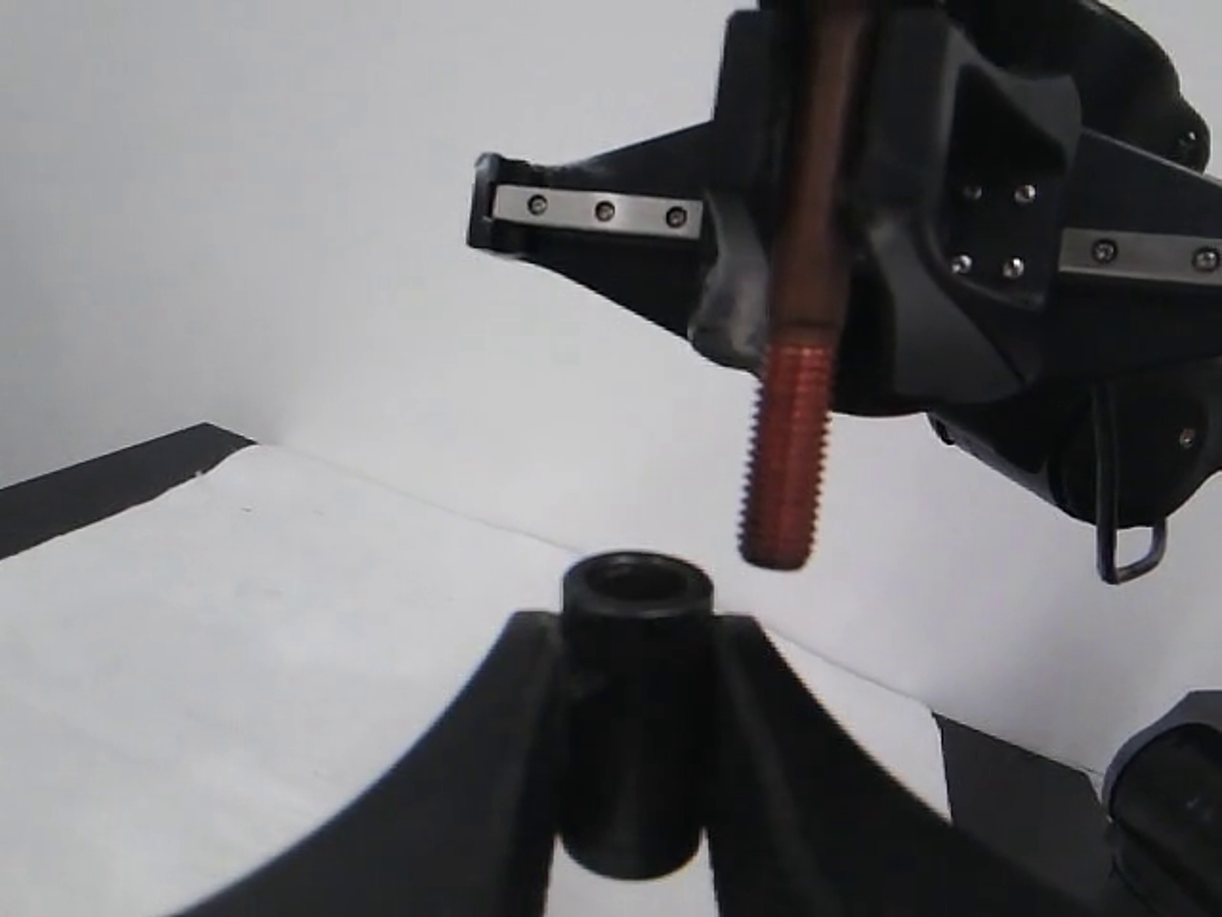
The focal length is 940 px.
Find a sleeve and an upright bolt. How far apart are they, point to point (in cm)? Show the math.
Sleeve: pixel (634, 734), depth ≈ 10.1 cm
Upright bolt: pixel (787, 440), depth ≈ 11.0 cm
Gap across the image ≈ 3.6 cm
Depth gap = 11.0 - 10.1 = 0.9 cm
Total distance = sqrt(gap across the image^2 + depth gap^2) = sqrt(3.6^2 + 0.9^2) = 3.7 cm
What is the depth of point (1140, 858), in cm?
43.0
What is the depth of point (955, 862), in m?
0.07
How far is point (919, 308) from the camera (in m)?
0.14
